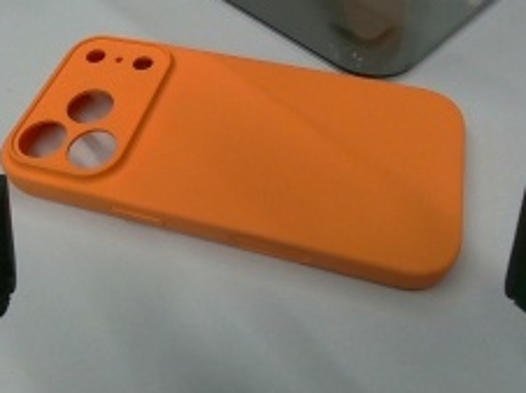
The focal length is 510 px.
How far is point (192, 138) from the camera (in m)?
0.171
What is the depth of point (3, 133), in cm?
19.8
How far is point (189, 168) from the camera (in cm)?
16.4
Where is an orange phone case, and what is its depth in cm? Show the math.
Position in the image: (289, 161)
Edge pixels: (36, 99), (461, 200)
Apparent span = √((461 − 36)² + (200 − 99)²) = 437 px
Real span ≈ 14.7 cm
Depth = focal length × real span / apparent span = 510 × 14.7 / 437 = 17.2 cm
